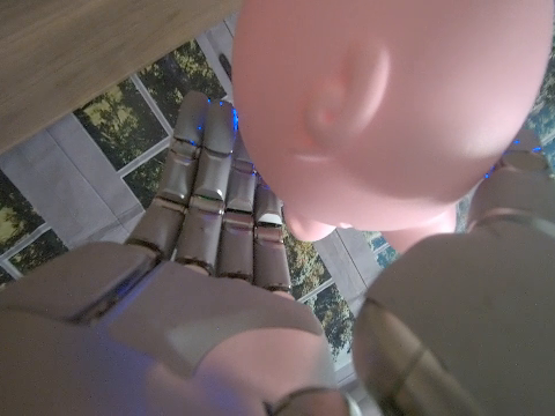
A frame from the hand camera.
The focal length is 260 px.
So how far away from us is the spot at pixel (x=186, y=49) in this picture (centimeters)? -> 43.4 centimeters
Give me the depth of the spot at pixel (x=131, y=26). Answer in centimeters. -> 31.6 centimeters
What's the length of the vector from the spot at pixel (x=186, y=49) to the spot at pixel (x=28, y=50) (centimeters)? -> 22.1 centimeters
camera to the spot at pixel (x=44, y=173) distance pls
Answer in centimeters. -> 44.0 centimeters
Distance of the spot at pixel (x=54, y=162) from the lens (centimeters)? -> 43.8 centimeters
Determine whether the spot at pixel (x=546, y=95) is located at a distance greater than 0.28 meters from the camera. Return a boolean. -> True
